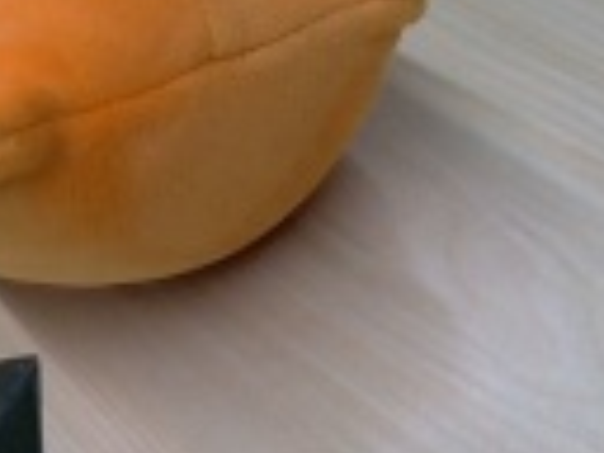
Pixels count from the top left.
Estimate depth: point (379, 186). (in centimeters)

26.6 centimeters

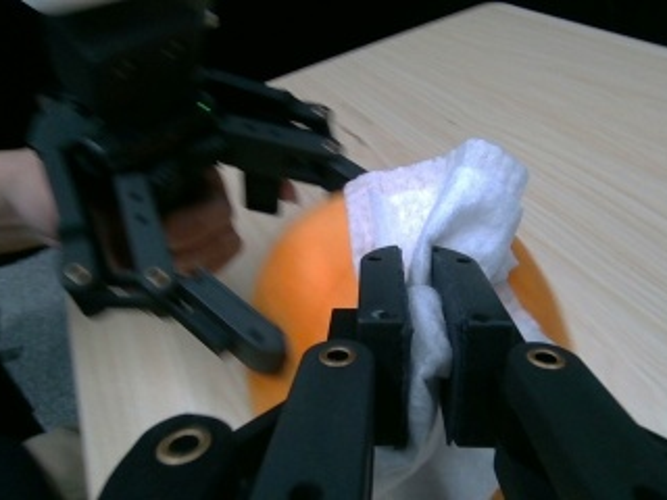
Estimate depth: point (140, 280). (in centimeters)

14.3 centimeters

